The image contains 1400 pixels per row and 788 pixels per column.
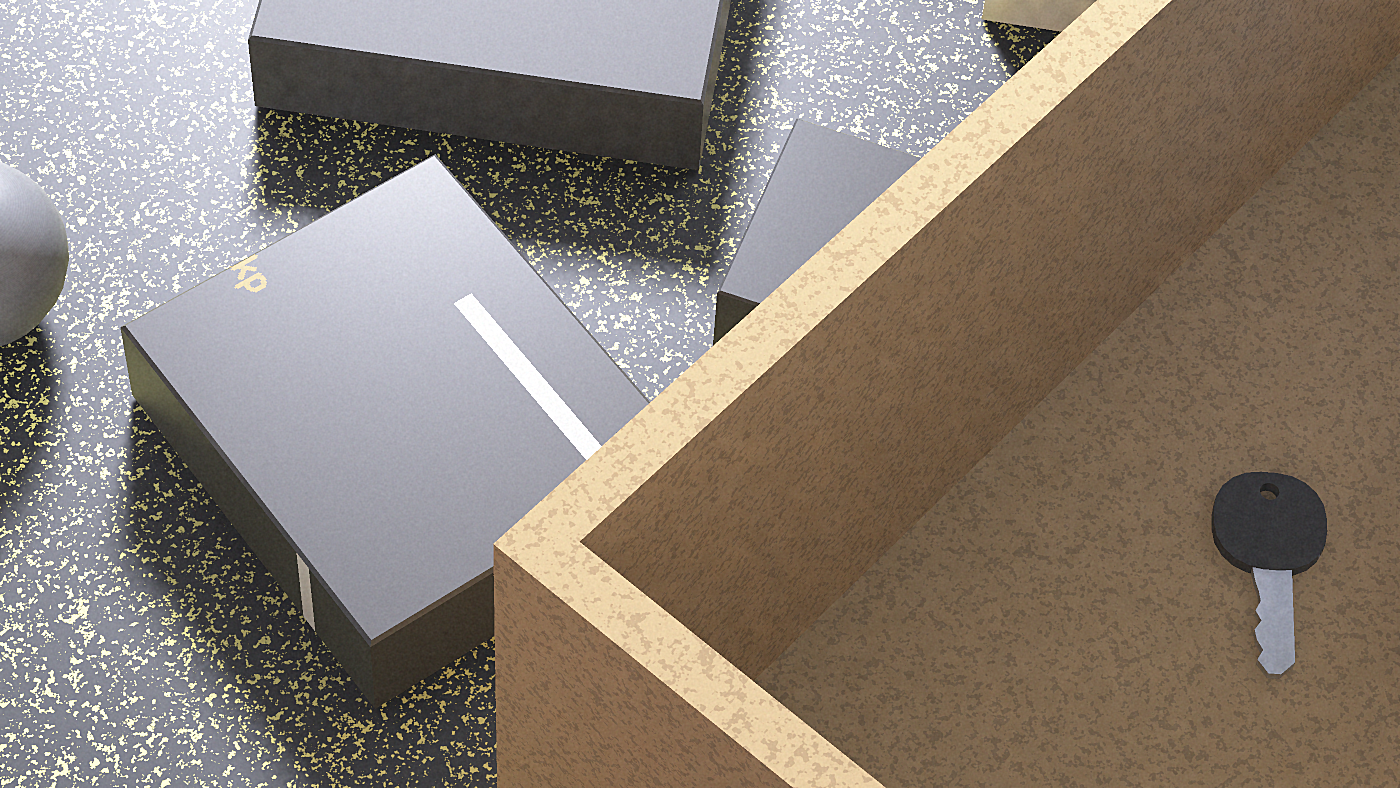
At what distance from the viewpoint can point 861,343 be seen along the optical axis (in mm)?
607

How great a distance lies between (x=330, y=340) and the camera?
0.69m

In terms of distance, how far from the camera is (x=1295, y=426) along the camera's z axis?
2.351 feet

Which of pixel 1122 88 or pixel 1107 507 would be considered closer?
pixel 1122 88

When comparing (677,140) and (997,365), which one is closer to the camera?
(997,365)

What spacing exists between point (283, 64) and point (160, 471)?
0.320 feet

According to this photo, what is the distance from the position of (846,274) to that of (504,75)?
0.543 ft

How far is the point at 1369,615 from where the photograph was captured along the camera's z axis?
2.270 feet

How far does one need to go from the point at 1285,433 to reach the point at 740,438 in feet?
0.57

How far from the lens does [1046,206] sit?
25.27 inches

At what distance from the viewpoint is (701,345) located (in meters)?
0.72

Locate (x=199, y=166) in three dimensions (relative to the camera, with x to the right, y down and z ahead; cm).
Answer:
(-10.9, -5.0, 74.6)

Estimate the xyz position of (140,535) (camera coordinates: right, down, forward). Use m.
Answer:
(-0.113, 0.029, 0.694)

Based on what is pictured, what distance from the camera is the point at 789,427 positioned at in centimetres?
60.4

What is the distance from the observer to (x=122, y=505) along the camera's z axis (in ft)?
2.29

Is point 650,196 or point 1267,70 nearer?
point 1267,70

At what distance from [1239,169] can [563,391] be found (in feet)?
0.51

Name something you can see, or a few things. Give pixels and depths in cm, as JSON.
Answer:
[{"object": "box", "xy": [381, 414], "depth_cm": 68.1}]
